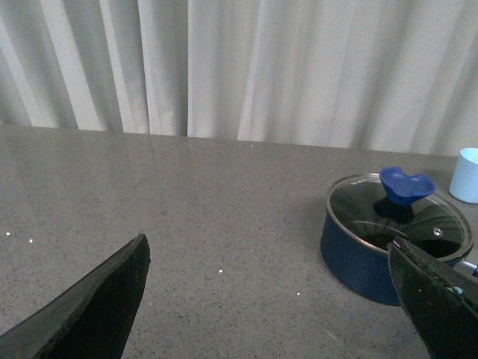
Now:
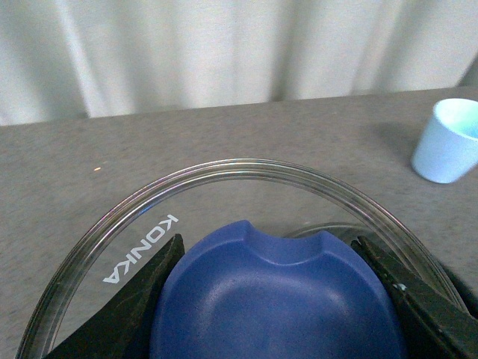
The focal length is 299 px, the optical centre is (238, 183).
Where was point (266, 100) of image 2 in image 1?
[350, 148]
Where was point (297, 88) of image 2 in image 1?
[371, 143]
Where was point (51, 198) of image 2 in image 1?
[217, 171]
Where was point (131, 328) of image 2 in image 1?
on the gripper
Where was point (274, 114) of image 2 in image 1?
[353, 155]
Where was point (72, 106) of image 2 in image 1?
[229, 133]
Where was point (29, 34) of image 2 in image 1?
[224, 91]
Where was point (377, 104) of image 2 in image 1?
[431, 160]
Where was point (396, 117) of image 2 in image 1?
[445, 168]
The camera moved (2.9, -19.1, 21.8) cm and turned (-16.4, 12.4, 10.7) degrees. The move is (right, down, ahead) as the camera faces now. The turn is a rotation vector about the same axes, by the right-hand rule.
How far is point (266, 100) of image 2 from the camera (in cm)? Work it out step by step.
Match in image 1: (350, 148)
Lens distortion: small
Corrected for the turn = (350, 148) rotated by (16.4, -12.4, -10.7) degrees = (270, 45)
Parallax in y = 45 - 100 = -55 px
Pixels from centre = 45 - 183 = -138 px
Depth = (focal length * move down - pixels from centre * move ahead) / parallax = (299 * (-19.1) - (-138) * 21.8) / (-55) = (-5710.9 - (-3008.4)) / (-55) = -2702.5 / (-55) = 49.1 cm
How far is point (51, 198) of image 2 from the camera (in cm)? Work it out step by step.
Match in image 1: (217, 171)
Lens distortion: small
Corrected for the turn = (217, 171) rotated by (16.4, -12.4, -10.7) degrees = (136, 91)
Parallax in y = 91 - 198 = -107 px
Pixels from centre = 91 - 183 = -92 px
Depth = (focal length * move down - pixels from centre * move ahead) / parallax = (299 * (-19.1) - (-92) * 21.8) / (-107) = (-5710.9 - (-2005.6)) / (-107) = -3705.3 / (-107) = 34.6 cm
